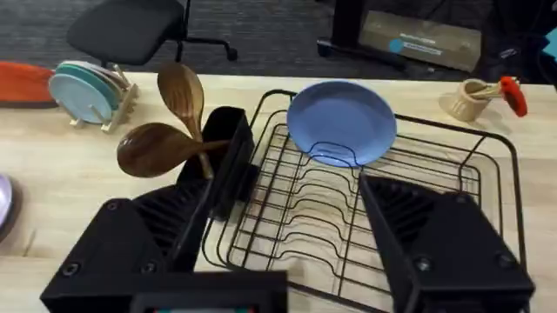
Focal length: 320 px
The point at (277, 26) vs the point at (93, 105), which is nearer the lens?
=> the point at (93, 105)
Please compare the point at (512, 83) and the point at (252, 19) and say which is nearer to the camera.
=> the point at (512, 83)
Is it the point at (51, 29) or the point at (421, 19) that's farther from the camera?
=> the point at (51, 29)
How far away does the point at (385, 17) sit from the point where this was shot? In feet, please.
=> 6.5 ft
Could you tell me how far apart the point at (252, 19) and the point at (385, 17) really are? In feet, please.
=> 2.9 ft
